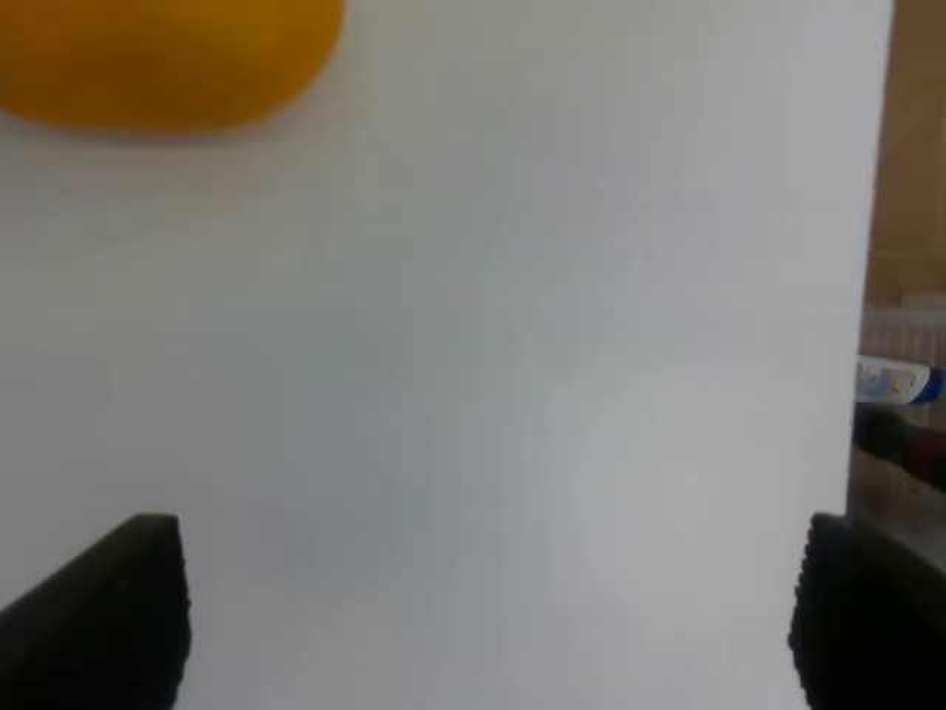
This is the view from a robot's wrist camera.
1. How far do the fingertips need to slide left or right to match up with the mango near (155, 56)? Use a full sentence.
Seen from the wrist camera, the mango near (155, 56) is offset from the fingertips by 9.5 centimetres to the left.
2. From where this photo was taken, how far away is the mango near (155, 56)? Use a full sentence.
The depth of the mango near (155, 56) is 28.1 centimetres.
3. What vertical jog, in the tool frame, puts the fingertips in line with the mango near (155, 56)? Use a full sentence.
The TCP, moving up or down in the tool frame to center on the mango near (155, 56), needs to go 5.1 centimetres up.
